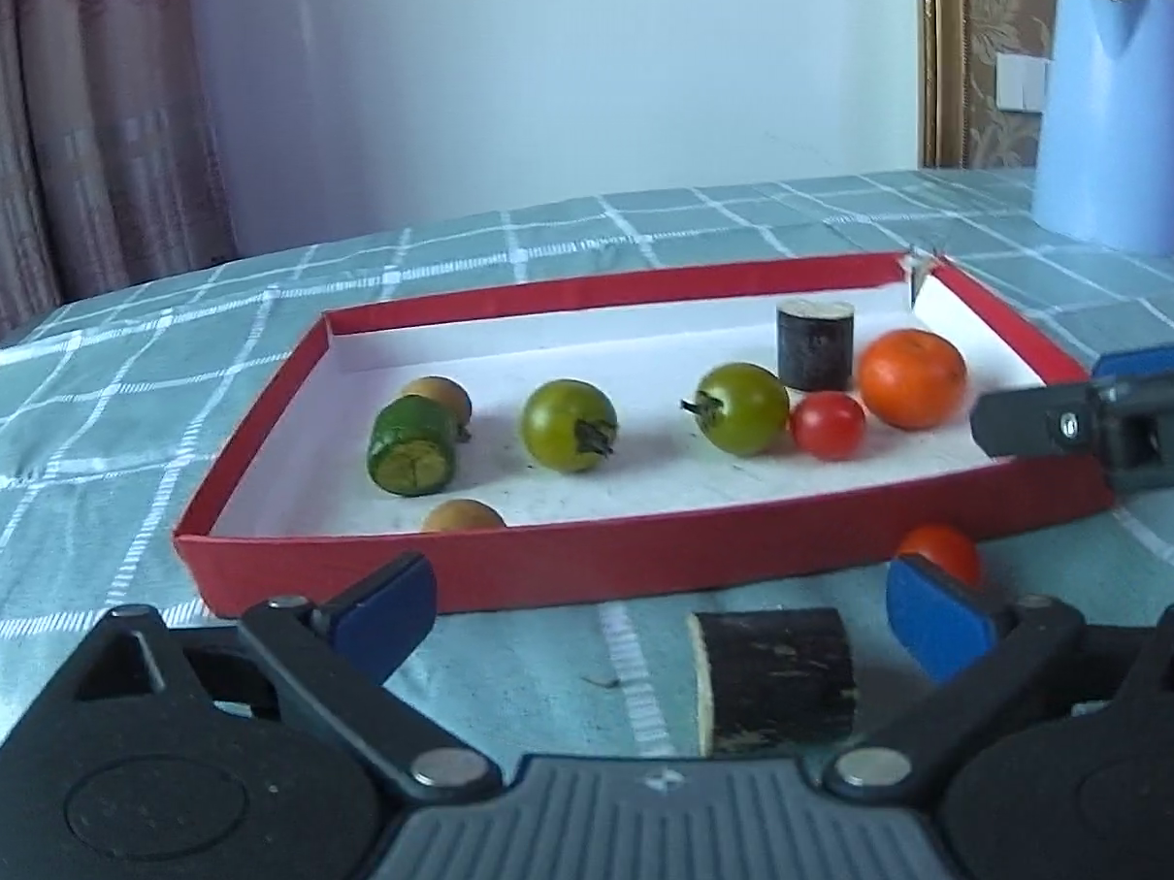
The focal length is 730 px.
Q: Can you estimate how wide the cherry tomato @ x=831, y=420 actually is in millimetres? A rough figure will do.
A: 28 mm
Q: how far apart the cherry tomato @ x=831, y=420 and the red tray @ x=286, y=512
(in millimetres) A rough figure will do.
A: 206 mm
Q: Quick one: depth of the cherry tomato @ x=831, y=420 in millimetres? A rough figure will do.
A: 257 mm
